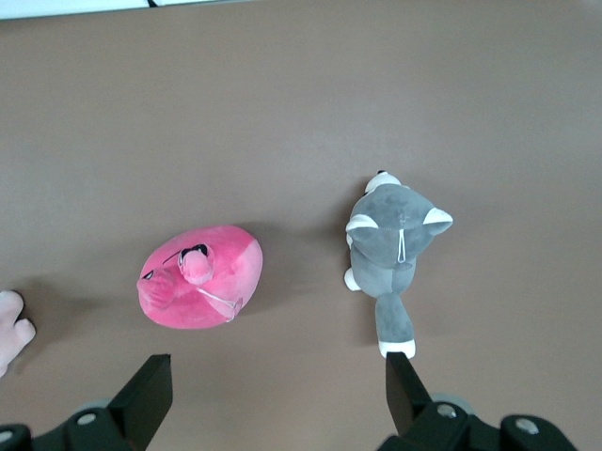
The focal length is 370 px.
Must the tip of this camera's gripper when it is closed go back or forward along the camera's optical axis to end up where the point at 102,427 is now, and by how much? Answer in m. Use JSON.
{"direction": "back", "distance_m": 0.065}

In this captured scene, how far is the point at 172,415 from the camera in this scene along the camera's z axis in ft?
2.11

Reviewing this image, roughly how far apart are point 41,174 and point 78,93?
14.6cm

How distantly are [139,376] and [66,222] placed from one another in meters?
0.58

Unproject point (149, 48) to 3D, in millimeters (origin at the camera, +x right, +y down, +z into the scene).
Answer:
(-248, -287, 579)

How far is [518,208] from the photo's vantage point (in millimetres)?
621

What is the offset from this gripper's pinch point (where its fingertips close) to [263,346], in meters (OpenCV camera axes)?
(-0.058, 0.149, 0.471)

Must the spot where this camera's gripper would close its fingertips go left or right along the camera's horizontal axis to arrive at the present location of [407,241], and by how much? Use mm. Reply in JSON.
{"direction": "right", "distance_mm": 146}

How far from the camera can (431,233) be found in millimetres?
474

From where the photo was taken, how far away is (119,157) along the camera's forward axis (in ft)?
1.95

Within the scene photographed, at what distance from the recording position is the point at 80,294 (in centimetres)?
61.5

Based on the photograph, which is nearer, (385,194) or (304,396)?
(385,194)

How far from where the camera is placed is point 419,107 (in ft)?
1.97

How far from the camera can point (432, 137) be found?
0.60 metres

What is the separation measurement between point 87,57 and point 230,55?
229 mm

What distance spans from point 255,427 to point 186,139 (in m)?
0.52

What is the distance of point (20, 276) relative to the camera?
610mm

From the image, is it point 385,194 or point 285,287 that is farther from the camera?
point 285,287

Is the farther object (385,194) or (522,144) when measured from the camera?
(522,144)

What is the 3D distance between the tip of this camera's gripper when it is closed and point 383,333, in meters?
0.40

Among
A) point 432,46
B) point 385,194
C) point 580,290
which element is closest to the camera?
point 385,194

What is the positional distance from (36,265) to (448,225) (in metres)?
0.66

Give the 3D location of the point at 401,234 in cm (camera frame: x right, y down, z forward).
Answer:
(12.6, 1.0, 46.8)

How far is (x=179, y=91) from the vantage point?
1.925ft

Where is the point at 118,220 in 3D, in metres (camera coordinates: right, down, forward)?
(-0.308, -0.011, 0.605)

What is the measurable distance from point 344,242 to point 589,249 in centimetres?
43.1

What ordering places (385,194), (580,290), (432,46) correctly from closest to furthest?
(385,194) < (432,46) < (580,290)
